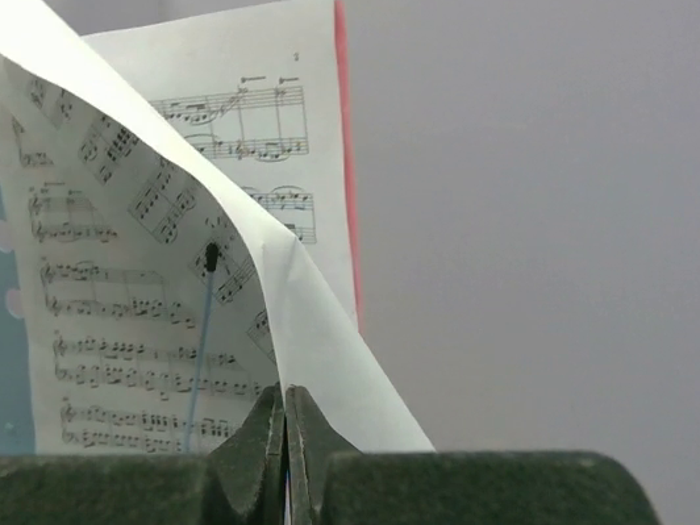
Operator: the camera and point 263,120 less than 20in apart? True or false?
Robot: True.
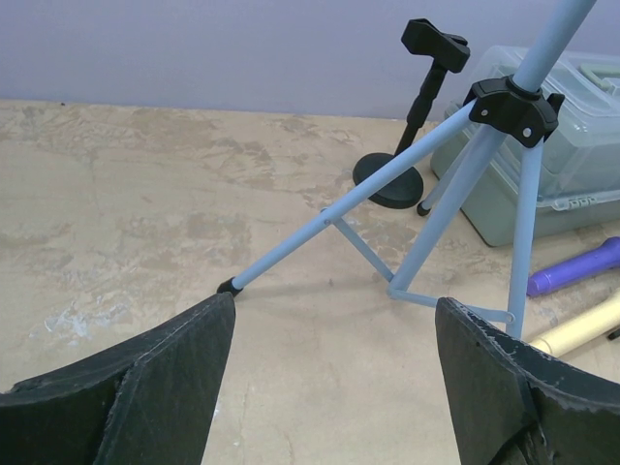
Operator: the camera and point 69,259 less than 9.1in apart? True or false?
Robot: False.
